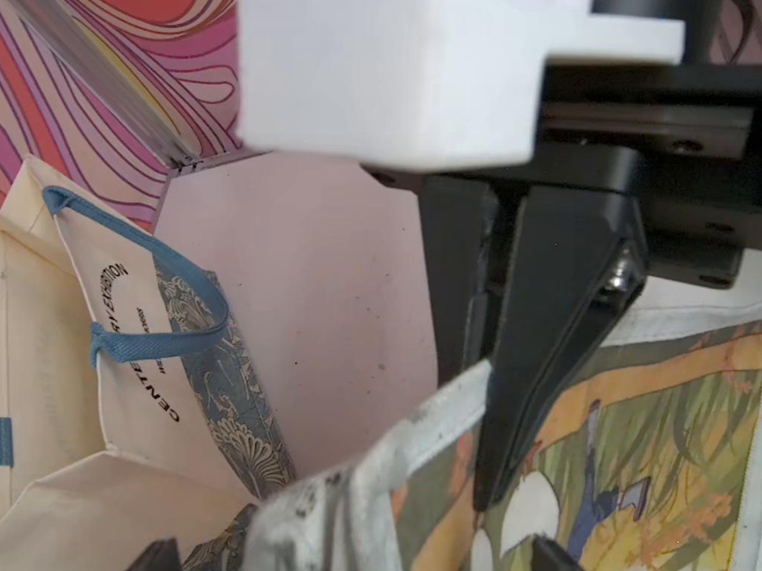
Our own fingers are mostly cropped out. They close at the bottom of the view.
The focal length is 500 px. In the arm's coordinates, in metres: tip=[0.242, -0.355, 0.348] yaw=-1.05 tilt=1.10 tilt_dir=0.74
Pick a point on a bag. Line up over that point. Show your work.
Bag: at (108, 441)
Spot straight below the gripper: (349, 570)
Offset right in the image: about -0.177 m
Offset up in the image: about 0.073 m
Image right, in the arm's axes = (cos(yaw), sin(yaw)) = (cos(-1.05), sin(-1.05)) = (0.498, -0.867)
Image up, in the arm's axes = (-sin(yaw), cos(yaw)) = (0.867, 0.498)
Move = offset right * image right + offset up * image up = -0.177 * (0.498, -0.867) + 0.073 * (0.867, 0.498) = (-0.025, 0.190) m
Goal = tip + move = (0.242, -0.355) + (-0.025, 0.190) = (0.217, -0.165) m
Distance to move = sqrt((-0.025)^2 + 0.190^2) = 0.192 m
Lined up before moving (within 0.02 m)? 0.192 >= 0.02, so no
